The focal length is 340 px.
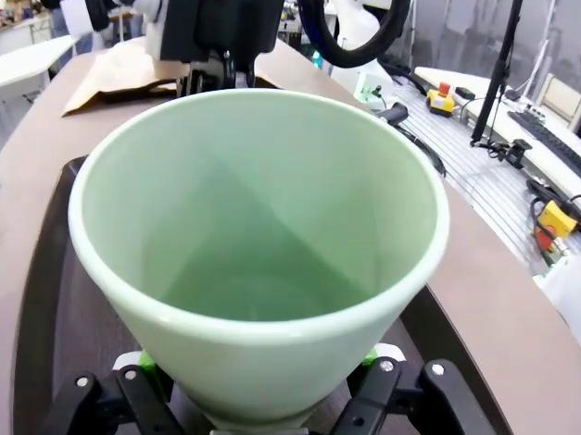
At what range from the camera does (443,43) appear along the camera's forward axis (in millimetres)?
3206

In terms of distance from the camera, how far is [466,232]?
32.6cm

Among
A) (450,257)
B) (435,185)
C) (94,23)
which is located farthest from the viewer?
(450,257)

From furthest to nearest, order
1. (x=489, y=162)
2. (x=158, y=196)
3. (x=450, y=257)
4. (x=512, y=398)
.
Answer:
(x=489, y=162)
(x=450, y=257)
(x=512, y=398)
(x=158, y=196)

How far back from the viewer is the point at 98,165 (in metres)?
0.071

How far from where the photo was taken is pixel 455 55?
123.60 inches

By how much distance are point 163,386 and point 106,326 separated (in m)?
0.134

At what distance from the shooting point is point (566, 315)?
13.47 inches

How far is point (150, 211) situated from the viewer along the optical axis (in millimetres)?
97

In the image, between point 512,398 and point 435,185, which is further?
point 512,398

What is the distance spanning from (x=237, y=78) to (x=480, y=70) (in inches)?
146.13

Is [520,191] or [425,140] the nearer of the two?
[520,191]

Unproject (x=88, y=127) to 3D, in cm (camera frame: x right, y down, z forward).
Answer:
(-29.1, -13.3, 41.5)

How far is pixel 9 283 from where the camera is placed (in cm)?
21.4

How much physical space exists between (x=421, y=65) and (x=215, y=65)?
409.9 centimetres

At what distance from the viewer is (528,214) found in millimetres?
625

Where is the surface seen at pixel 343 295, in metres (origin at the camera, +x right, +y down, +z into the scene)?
(0.020, 0.030, 0.124)

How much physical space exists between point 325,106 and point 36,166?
0.413 meters

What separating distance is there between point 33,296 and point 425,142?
33.40 inches

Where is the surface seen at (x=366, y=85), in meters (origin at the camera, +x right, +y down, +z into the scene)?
(0.213, -0.368, 0.873)

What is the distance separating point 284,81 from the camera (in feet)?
1.942

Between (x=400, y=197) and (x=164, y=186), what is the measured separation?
7.0 centimetres
